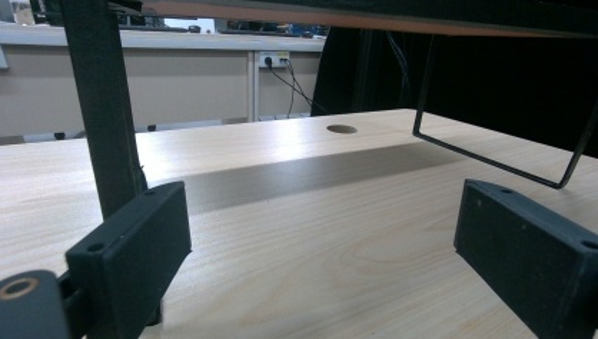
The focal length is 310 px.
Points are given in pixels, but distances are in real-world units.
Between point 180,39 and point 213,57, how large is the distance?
140mm

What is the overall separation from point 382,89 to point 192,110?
0.788 metres

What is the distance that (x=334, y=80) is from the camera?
4.370 ft

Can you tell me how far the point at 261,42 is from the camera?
132.6cm

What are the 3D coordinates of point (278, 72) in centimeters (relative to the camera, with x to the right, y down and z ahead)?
(-9.5, -44.2, 141.6)

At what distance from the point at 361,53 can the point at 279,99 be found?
1.465 ft

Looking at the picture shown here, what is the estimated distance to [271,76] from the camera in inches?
55.46

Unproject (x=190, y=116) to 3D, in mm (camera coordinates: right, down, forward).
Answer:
(-460, -225, 1321)

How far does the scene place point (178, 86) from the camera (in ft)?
4.080

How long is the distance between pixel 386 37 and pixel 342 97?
28.3 centimetres

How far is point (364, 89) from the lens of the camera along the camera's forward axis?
47.11 inches

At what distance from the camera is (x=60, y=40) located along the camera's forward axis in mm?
1060

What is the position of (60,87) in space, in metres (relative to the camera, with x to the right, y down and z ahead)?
(-0.853, -0.292, 1.101)

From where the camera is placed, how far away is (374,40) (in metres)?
1.156

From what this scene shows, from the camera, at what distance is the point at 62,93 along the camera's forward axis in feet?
3.633

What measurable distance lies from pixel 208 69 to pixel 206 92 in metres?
0.093

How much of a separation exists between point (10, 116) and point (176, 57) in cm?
59.7

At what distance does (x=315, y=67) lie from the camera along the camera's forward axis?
149.5cm
